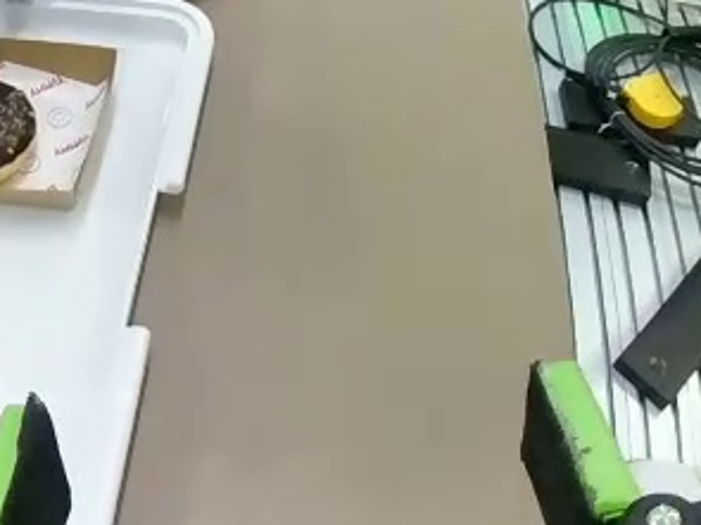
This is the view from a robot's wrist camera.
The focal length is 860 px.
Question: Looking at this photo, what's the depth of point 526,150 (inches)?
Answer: ~24.0 inches

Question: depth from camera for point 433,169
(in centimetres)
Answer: ~58.7 centimetres

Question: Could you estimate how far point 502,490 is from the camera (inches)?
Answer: ~18.4 inches

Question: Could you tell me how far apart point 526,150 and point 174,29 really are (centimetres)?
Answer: ~27.1 centimetres

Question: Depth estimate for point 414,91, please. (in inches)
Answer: ~24.7 inches

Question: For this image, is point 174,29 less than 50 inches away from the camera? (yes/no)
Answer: yes

